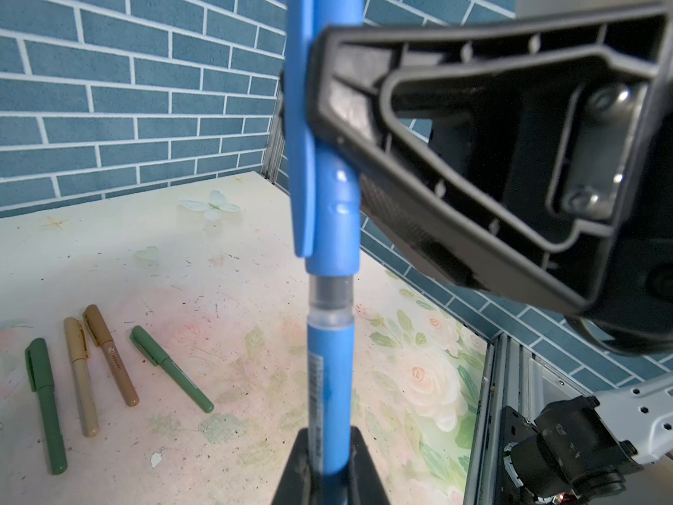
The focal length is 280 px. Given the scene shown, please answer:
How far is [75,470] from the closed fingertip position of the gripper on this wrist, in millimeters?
301

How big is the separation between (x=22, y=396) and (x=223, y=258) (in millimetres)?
291

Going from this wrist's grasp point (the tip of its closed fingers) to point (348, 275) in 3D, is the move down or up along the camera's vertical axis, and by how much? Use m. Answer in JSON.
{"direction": "up", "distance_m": 0.053}

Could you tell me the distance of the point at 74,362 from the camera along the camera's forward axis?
28.9 centimetres

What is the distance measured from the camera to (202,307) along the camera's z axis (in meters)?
0.409

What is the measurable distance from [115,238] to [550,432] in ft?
2.173

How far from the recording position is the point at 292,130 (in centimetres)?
5.8

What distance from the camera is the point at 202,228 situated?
1.758 ft

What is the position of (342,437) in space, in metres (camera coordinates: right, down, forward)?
(0.001, 0.045, 0.070)

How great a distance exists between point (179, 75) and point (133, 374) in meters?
0.463

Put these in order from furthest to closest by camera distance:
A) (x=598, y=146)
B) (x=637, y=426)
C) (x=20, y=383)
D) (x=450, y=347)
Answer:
(x=450, y=347) > (x=637, y=426) > (x=20, y=383) > (x=598, y=146)

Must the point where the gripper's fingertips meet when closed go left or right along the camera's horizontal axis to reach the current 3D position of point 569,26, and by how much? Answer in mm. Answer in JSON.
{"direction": "right", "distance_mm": 50}

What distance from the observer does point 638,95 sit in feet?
0.203

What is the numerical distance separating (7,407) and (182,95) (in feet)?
1.619

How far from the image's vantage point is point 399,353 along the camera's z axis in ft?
1.615

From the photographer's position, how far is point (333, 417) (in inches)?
2.66

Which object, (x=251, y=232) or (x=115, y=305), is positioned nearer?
(x=115, y=305)

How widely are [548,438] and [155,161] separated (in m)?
0.749

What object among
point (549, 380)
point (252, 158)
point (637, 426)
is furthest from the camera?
point (252, 158)

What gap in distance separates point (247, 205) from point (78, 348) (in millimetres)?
415

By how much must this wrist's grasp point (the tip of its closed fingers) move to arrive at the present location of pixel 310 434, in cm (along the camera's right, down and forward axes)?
(-0.3, -1.4, -1.9)

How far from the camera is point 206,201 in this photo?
60.3 cm

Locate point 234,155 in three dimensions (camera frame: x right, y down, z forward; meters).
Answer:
(-0.257, -0.221, 0.715)

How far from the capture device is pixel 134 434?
0.269 m

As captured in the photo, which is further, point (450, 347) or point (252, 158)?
point (252, 158)

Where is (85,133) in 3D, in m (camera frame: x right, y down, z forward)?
(-0.382, -0.169, 0.431)

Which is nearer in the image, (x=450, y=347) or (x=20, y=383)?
(x=20, y=383)
